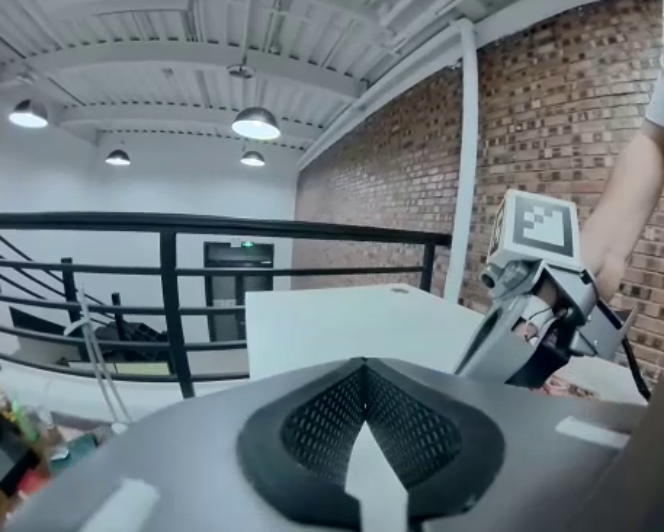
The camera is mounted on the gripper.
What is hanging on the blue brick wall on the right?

The brick wall is brown, not blue.

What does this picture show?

A gripper's-eye view of an indoor space with a dark railing, a pale tabletop, a brick wall, and a person's hand holding a device with a black-and-white square marker on top.

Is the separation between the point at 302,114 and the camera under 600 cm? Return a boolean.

true

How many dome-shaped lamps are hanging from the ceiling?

There are four hanging lamps.

